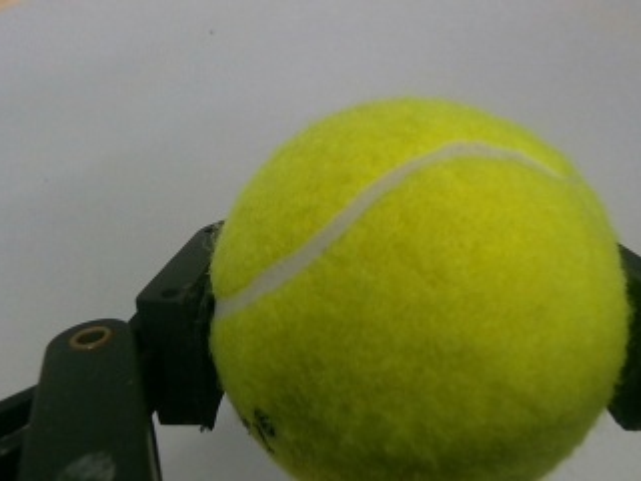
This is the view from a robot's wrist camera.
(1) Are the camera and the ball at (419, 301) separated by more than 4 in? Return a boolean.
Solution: false
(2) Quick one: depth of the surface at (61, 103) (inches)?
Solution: Somewhere near 7.4 in.
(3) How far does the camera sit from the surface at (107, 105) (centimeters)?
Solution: Roughly 19.0 cm.
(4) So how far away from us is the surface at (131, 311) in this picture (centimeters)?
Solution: About 16.4 cm.
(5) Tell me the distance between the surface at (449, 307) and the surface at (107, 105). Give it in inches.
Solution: Roughly 7.4 in.
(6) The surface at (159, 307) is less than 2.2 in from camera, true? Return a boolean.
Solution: false
